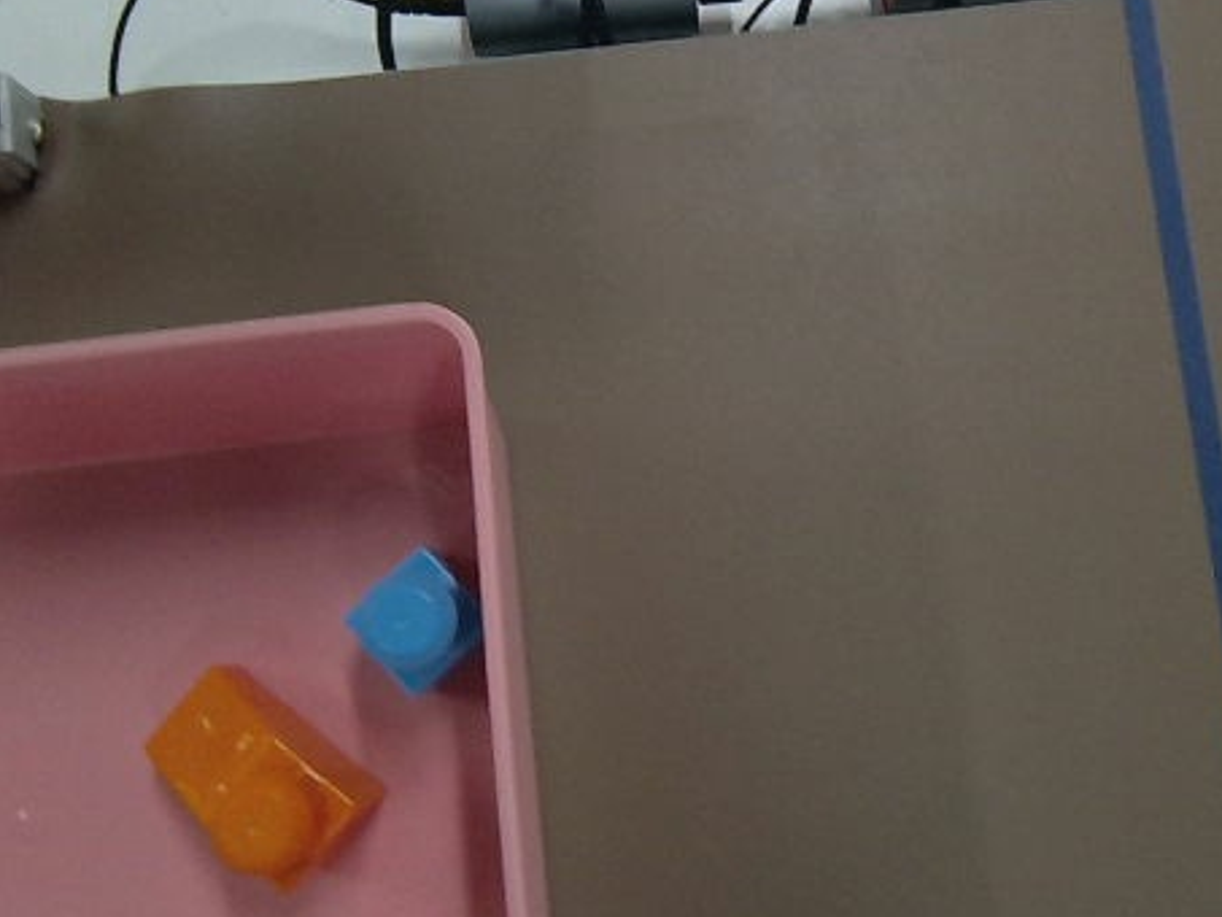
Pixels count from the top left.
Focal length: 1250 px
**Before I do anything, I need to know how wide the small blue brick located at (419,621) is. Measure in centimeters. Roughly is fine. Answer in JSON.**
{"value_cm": 3}

